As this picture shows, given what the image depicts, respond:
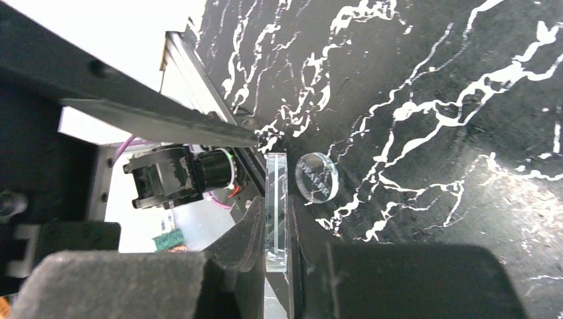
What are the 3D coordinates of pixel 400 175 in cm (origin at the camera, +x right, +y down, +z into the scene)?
(10.5, 1.2, 25.3)

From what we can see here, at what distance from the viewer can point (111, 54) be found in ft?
1.760

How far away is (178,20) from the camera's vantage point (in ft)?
1.744

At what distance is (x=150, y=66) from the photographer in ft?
1.968

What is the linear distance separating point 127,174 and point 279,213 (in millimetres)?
319

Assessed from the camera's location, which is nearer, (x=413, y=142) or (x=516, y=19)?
(x=516, y=19)

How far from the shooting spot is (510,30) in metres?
0.179

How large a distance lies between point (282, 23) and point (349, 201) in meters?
0.213

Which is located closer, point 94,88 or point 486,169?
point 94,88

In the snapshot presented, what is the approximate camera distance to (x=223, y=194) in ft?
1.682

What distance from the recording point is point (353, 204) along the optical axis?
0.298m

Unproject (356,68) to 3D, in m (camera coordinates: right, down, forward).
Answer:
(0.069, -0.088, 0.267)

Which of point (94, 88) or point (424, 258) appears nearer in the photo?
point (424, 258)

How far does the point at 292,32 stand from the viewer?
320mm

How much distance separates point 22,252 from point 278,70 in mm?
293

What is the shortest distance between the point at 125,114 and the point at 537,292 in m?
0.273

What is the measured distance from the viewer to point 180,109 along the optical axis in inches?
5.29
